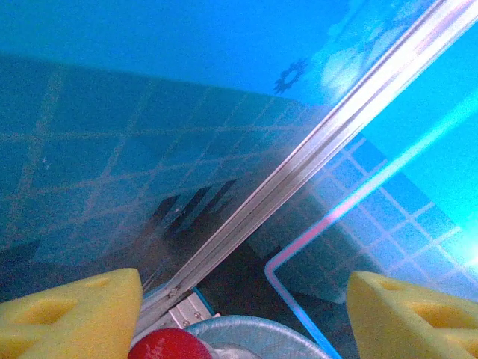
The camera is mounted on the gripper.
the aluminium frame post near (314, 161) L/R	right
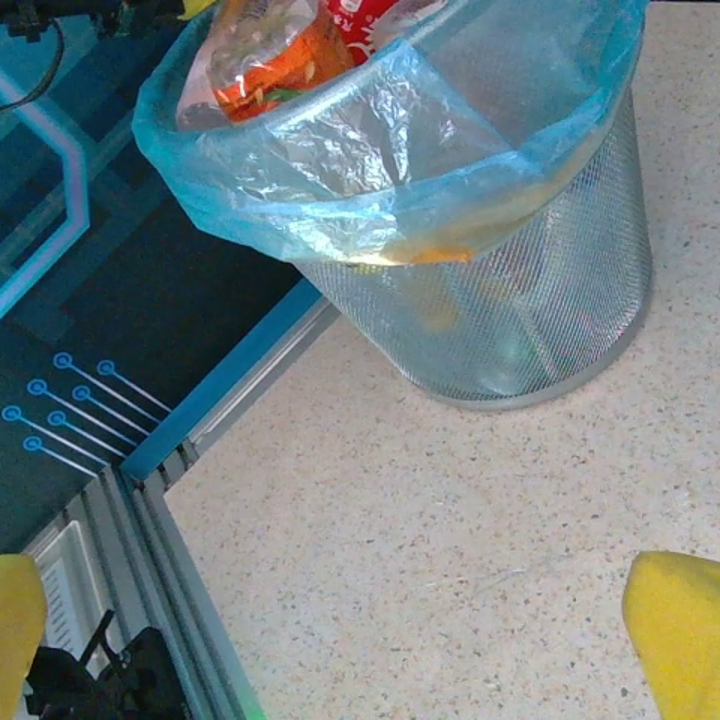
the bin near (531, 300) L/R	right
